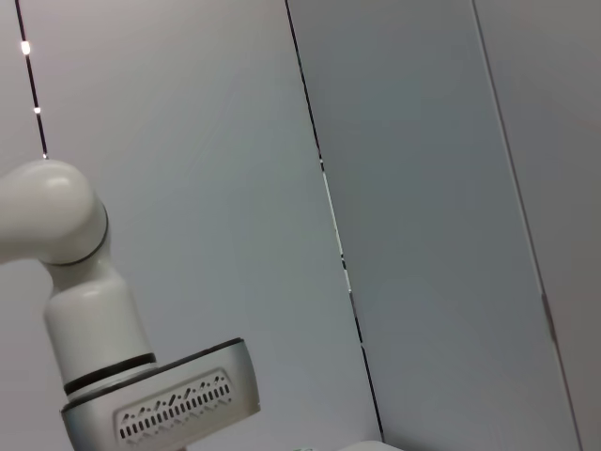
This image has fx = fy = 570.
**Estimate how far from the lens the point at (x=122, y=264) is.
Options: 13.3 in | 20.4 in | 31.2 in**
31.2 in

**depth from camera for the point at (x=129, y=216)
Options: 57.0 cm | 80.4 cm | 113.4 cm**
80.4 cm

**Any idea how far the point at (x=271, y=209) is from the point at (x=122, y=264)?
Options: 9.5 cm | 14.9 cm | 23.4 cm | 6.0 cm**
23.4 cm

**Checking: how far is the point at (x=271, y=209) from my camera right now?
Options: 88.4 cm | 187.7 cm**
88.4 cm

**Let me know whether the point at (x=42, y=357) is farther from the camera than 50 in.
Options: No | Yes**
No

